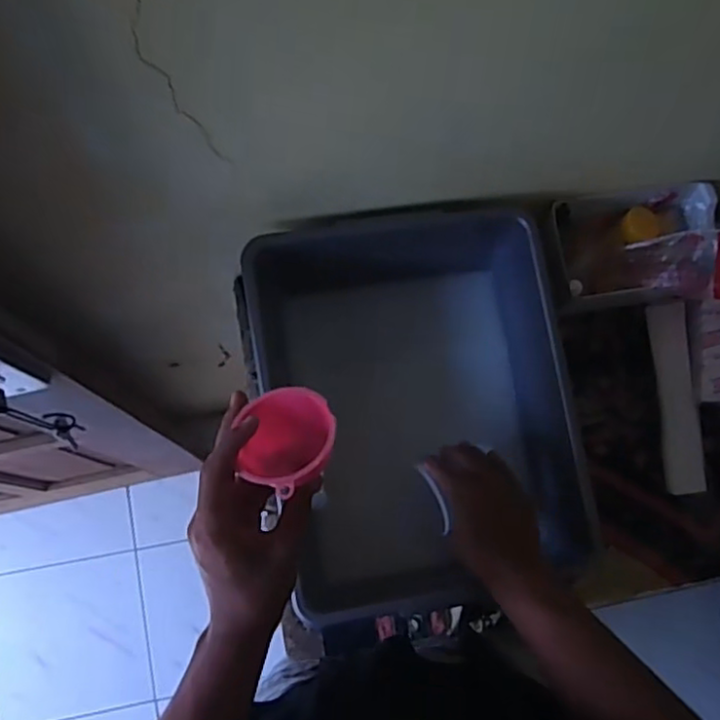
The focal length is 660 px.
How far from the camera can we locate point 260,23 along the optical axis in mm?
642

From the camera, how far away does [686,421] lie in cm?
74.3

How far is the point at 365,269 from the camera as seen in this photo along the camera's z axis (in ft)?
2.385

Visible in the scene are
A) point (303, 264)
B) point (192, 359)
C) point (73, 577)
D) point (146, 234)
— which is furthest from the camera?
point (73, 577)

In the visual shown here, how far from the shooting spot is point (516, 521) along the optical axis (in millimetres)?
607

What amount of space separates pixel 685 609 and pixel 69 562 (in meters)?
1.261

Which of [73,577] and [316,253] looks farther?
[73,577]

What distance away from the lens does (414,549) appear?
0.694 meters

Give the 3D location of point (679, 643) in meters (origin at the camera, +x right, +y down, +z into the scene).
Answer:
(0.664, 0.589, 1.262)

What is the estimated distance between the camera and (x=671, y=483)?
28.95 inches

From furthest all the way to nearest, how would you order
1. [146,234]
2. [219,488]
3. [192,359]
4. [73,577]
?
1. [73,577]
2. [192,359]
3. [146,234]
4. [219,488]

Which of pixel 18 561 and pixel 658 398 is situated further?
pixel 18 561

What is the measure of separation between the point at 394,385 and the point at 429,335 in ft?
0.225

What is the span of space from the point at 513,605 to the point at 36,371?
47.2 cm

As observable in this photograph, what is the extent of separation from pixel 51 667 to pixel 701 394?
4.174ft

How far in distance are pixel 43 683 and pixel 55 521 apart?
0.315 m

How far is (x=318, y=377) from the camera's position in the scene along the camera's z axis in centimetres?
73.2

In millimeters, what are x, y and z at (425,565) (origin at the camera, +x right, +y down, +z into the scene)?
(72, 223, 682)

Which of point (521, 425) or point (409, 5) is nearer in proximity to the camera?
point (409, 5)

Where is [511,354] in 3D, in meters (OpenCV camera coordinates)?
(0.178, -0.003, 0.761)

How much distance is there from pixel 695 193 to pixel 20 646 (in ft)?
4.604

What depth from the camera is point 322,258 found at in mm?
709

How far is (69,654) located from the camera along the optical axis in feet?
4.213
